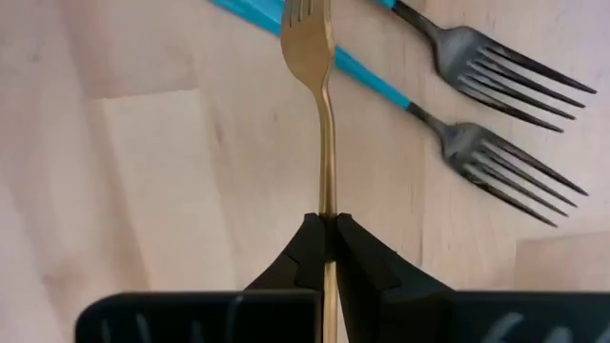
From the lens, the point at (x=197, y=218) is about 14.0cm away.
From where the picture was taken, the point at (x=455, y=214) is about 14.2cm away.
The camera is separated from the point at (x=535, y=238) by 14.6cm.
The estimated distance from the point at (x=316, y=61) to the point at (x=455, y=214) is 9.6cm.
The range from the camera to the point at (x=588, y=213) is 14.3cm.
